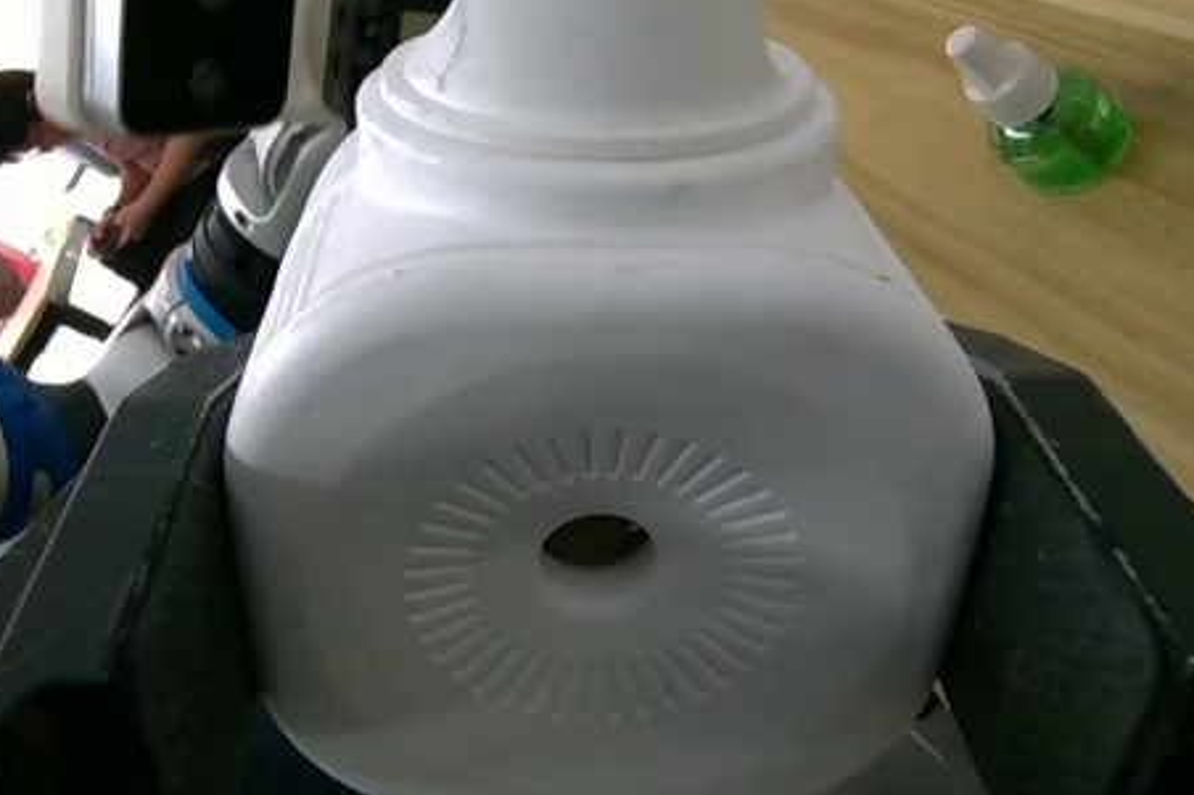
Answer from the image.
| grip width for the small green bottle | 38 millimeters |
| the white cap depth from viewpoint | 383 millimeters |
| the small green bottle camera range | 395 millimeters |
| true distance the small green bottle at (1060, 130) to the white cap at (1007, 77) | 34 millimeters |
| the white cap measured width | 27 millimeters |
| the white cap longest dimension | 46 millimeters |
